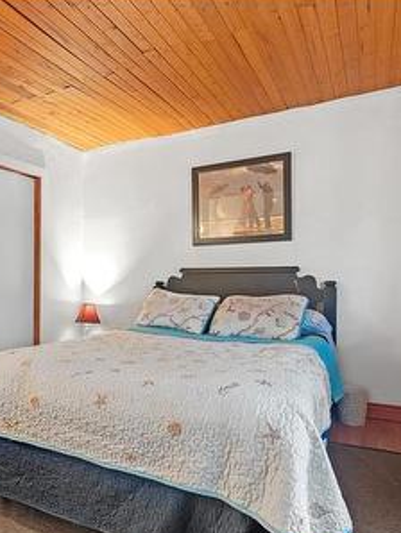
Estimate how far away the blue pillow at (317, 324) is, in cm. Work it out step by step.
Edges: (306, 309), (334, 343)
Physical span: about 29.8 cm
Span in pixels = sqrt((334 - 306)^2 + (343 - 309)^2) = 44 px
Focal length: about 390 px
Depth = focal length * physical span / span in pixels = 390 * 29.8 / 44 = 264.1 cm
